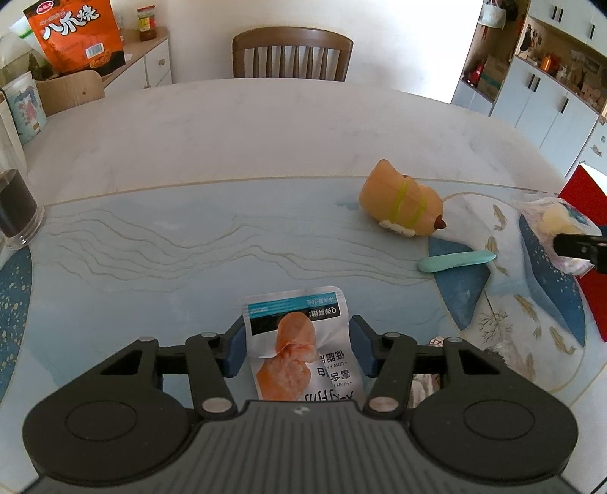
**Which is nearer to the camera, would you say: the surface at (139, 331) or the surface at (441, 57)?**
The surface at (139, 331).

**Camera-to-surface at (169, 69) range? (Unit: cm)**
Approx. 82.7cm.

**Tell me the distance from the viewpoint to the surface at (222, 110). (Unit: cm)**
Approx. 35.6cm.

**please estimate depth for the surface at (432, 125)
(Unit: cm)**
Approx. 40.8cm.

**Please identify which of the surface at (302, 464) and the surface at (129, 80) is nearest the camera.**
The surface at (302, 464).

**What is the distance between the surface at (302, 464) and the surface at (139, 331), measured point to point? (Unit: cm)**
Approx. 16.5cm.

